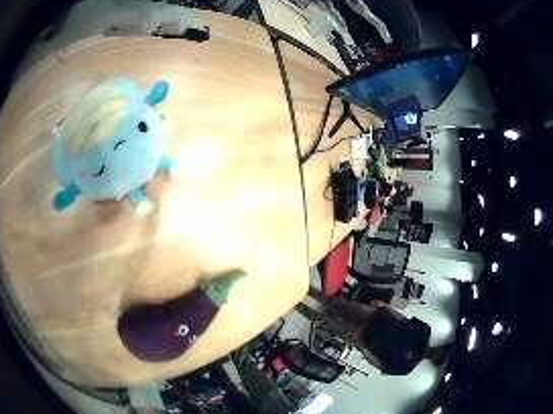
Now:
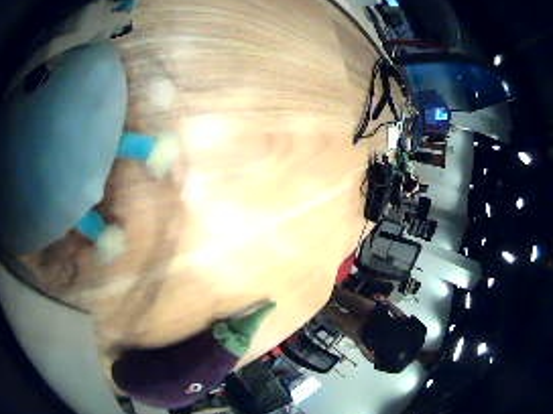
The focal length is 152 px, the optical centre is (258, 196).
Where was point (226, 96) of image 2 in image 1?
[206, 140]
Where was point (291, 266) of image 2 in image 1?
[257, 243]
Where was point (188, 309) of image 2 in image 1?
[184, 264]
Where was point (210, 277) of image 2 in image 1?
[199, 239]
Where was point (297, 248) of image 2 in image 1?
[259, 229]
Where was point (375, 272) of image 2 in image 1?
[372, 279]
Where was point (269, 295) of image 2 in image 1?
[242, 265]
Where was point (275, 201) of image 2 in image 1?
[237, 195]
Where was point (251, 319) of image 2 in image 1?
[227, 277]
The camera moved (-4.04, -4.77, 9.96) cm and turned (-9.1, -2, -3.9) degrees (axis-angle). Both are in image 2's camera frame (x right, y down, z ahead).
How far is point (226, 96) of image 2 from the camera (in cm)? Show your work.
Same point in image 1: (206, 140)
Lens distortion: too large to triangulate
Depth by eye ≈ 9.4 cm
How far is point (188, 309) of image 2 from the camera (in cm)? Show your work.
Same point in image 1: (184, 264)
Lens distortion: too large to triangulate
Depth by eye ≈ 11.5 cm
